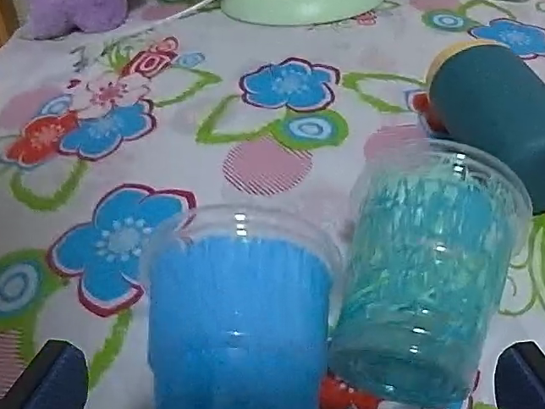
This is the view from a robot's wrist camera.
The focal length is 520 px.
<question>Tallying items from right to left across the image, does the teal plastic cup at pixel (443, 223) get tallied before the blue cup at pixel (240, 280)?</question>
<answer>yes</answer>
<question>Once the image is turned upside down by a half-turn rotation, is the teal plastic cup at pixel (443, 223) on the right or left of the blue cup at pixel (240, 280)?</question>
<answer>left</answer>
